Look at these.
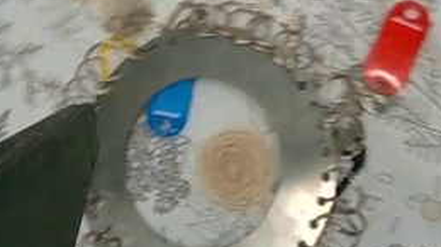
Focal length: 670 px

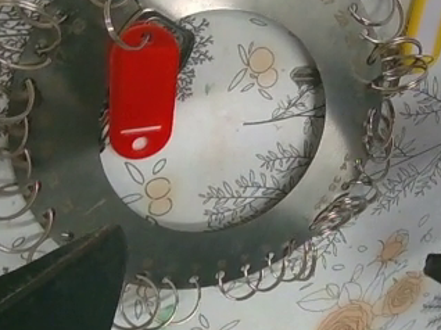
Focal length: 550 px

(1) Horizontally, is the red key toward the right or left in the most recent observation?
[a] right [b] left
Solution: b
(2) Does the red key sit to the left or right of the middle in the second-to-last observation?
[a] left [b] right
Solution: b
